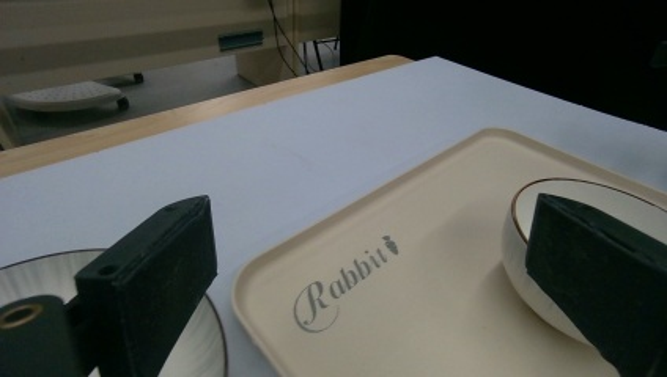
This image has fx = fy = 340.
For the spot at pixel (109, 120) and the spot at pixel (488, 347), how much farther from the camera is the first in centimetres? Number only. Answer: 124.9
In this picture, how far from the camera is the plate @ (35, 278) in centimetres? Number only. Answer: 19.7
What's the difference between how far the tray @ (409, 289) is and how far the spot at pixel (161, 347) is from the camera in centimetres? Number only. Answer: 16.9
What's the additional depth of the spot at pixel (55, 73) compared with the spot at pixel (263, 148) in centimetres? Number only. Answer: 70.5
